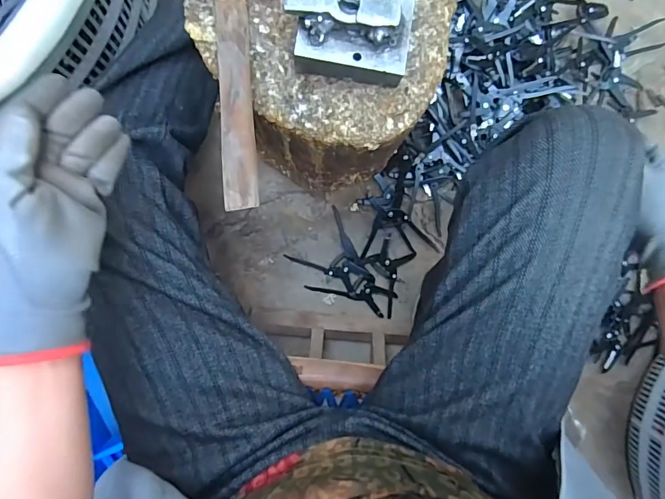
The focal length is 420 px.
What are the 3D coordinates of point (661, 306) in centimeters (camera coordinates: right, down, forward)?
(28.9, 4.9, 36.1)

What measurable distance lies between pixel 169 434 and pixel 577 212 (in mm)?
382

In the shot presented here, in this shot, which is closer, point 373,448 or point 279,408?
point 373,448

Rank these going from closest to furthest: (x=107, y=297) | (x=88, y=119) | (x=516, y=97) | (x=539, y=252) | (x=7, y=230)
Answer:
(x=7, y=230), (x=88, y=119), (x=539, y=252), (x=107, y=297), (x=516, y=97)

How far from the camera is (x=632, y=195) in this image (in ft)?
0.969

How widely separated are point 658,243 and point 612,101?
45.7 cm

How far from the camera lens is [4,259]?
23.9cm

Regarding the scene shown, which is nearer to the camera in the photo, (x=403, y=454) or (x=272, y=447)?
(x=403, y=454)

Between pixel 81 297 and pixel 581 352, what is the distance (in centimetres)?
36.9

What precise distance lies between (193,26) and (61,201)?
0.649 feet

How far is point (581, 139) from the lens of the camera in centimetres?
29.2

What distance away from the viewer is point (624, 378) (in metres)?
0.703

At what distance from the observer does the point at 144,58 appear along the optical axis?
45.4 centimetres

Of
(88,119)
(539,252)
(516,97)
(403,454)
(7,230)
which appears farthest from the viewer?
(516,97)

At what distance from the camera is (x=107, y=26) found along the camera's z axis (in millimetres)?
457

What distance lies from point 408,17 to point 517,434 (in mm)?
352

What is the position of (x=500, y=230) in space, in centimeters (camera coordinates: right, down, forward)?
(13.2, -1.5, 32.3)

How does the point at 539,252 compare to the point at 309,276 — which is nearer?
the point at 539,252

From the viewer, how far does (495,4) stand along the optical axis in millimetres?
609

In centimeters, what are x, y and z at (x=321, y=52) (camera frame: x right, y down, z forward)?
(-0.9, -16.1, 33.4)

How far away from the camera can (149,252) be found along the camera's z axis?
383 millimetres

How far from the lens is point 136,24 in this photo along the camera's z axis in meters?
0.519

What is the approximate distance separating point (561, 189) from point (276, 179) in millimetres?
466
